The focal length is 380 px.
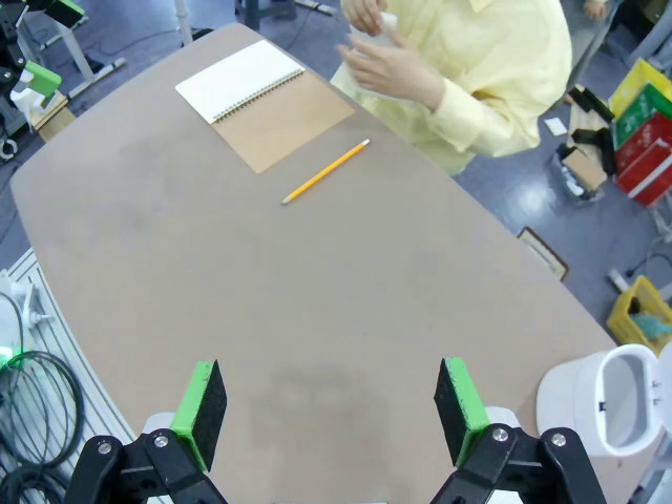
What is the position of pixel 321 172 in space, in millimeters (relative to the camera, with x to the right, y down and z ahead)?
(-22, -135, 565)

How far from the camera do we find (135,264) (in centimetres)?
50.0

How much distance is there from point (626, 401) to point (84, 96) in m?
2.657

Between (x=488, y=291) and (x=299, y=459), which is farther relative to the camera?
(x=488, y=291)

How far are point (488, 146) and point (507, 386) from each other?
1.264 feet

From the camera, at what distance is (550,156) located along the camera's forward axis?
1788mm

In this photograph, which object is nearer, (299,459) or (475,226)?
(299,459)

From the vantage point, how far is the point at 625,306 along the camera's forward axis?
1.320m

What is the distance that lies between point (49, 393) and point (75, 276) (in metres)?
0.268

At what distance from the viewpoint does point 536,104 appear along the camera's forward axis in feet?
1.804

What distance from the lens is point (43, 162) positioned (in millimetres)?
560

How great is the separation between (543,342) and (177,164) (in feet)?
2.054

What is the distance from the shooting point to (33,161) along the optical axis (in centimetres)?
56.1

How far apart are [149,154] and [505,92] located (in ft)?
1.990

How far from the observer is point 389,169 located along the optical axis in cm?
58.1

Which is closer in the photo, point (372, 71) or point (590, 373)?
point (590, 373)

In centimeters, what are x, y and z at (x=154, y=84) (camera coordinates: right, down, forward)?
(-35.7, -35.0, 63.6)

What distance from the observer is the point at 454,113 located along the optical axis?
0.535 m

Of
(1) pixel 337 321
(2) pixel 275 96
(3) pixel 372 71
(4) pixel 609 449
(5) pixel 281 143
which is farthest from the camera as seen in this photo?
(2) pixel 275 96

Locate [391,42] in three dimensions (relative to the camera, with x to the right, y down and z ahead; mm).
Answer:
(94, -376, 573)

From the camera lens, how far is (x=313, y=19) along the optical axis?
6.566 ft

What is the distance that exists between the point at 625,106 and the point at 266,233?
8.580 ft

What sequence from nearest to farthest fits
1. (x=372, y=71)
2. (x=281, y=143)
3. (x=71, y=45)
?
(x=372, y=71) → (x=281, y=143) → (x=71, y=45)
